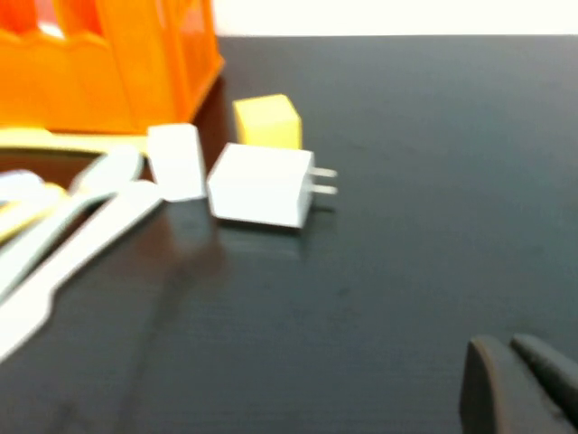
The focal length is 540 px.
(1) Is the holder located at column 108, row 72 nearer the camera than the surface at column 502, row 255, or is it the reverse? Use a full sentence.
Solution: Between the holder located at column 108, row 72 and the surface at column 502, row 255, the one closer to the camera is the surface at column 502, row 255.
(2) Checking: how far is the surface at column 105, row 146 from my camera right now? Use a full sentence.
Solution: The photo places the surface at column 105, row 146 at a depth of 38.1 cm.
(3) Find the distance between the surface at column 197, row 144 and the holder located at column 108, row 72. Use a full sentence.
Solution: The segment joining the surface at column 197, row 144 and the holder located at column 108, row 72 has a length of 8.3 cm.
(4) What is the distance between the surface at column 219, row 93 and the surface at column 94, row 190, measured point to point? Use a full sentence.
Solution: distance from the surface at column 219, row 93 to the surface at column 94, row 190 is roughly 14.9 cm
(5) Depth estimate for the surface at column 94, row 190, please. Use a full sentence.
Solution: The range from the camera to the surface at column 94, row 190 is 34.4 cm.
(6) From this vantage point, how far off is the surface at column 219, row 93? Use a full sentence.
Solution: The surface at column 219, row 93 sits 44.6 cm from the camera.
